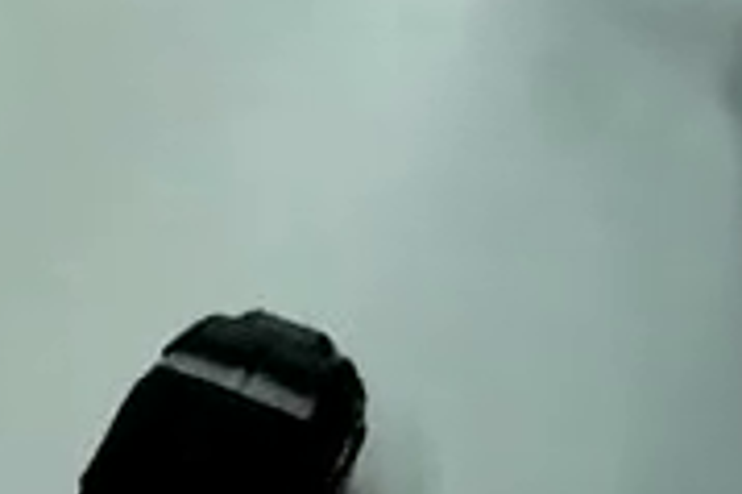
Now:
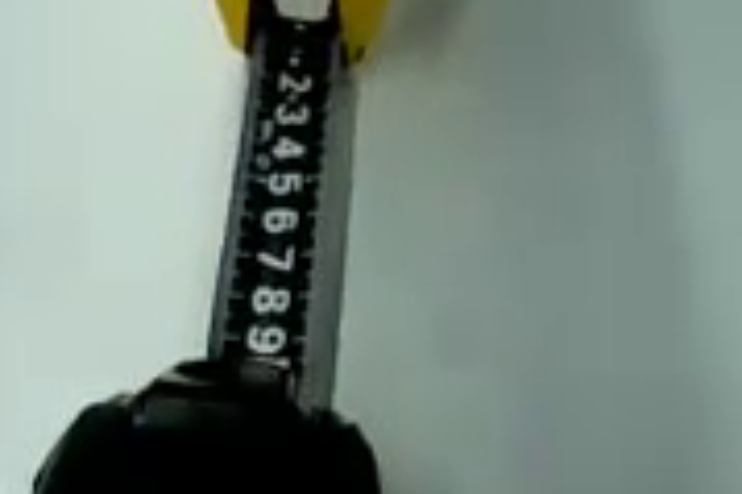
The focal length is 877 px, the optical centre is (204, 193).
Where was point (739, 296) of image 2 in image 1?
[682, 431]
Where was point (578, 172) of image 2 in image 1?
[585, 324]
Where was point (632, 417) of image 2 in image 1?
[578, 484]
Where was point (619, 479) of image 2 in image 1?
out of view
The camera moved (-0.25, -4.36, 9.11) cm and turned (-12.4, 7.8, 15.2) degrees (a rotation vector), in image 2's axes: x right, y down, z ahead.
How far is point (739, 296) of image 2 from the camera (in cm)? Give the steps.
Same point in image 1: (682, 431)
Lens distortion: too large to triangulate
Depth by eye: about 18.6 cm
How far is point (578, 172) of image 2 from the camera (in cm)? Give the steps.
Same point in image 1: (585, 324)
Lens distortion: too large to triangulate
Depth by eye: about 21.1 cm
